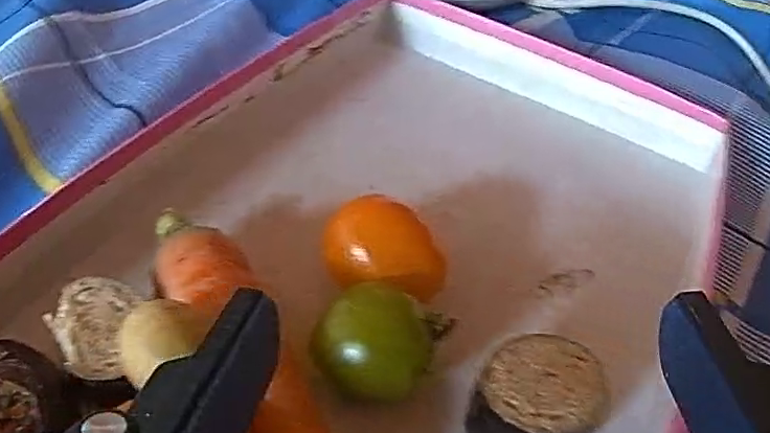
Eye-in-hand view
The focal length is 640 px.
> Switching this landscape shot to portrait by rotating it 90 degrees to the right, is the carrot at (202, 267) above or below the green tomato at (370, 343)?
above
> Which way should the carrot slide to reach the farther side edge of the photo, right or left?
right
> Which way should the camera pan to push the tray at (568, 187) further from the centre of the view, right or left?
left
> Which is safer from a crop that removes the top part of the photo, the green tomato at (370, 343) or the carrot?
the green tomato
